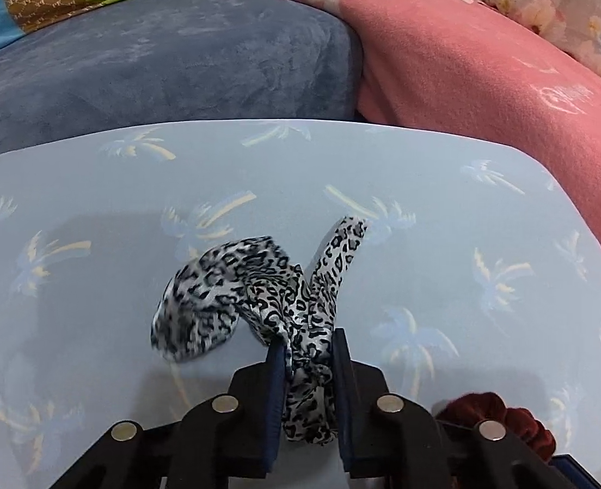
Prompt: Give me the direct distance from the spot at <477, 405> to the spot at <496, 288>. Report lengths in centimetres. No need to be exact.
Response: 8

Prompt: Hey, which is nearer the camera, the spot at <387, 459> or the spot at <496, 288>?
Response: spot at <387, 459>

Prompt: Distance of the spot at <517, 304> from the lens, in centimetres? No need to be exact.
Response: 16

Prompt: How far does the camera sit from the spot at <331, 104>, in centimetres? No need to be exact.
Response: 53

